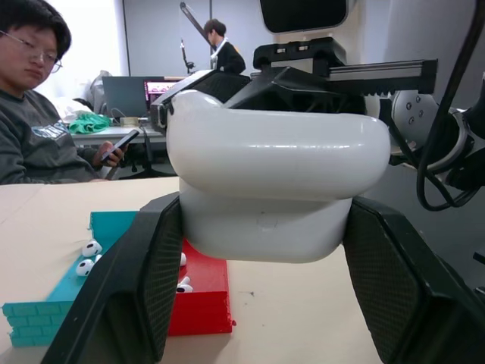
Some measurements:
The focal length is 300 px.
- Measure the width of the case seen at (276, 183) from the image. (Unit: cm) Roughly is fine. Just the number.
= 4
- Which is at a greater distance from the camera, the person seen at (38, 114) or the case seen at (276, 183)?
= person
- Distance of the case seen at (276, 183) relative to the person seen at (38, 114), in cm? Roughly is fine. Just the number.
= 103
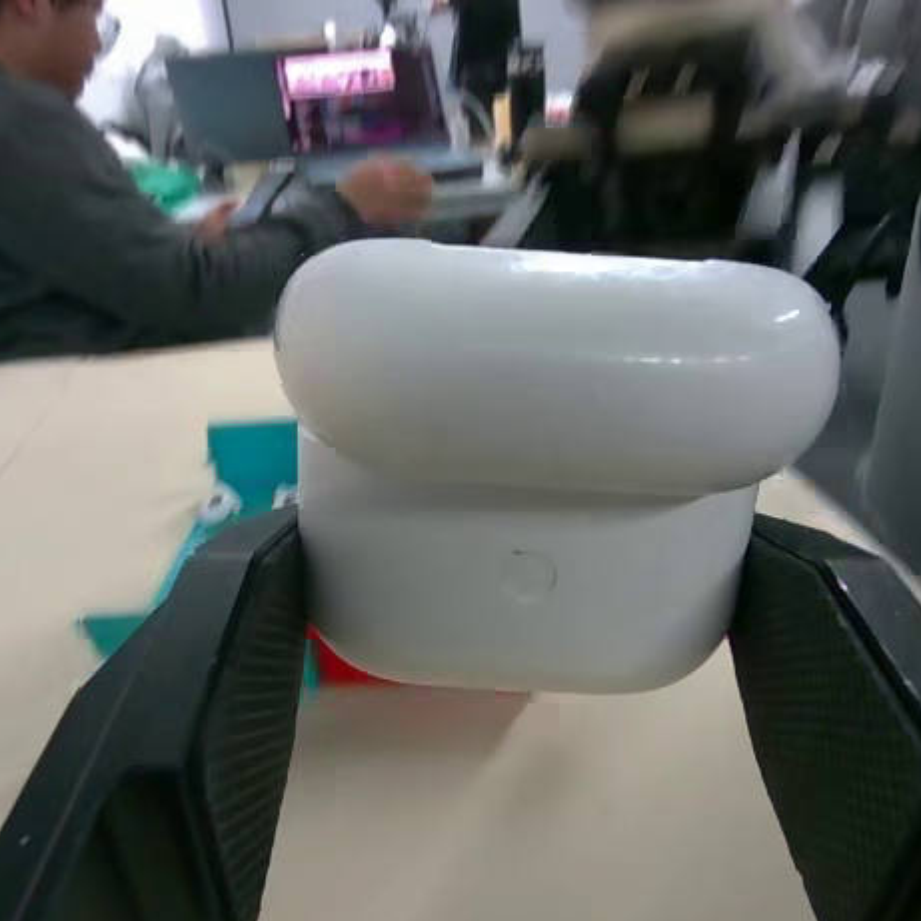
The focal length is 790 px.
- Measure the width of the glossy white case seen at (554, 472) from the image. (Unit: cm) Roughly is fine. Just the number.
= 5
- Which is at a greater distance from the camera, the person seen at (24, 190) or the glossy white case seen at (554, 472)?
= person
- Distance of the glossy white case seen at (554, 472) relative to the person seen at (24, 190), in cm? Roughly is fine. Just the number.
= 94
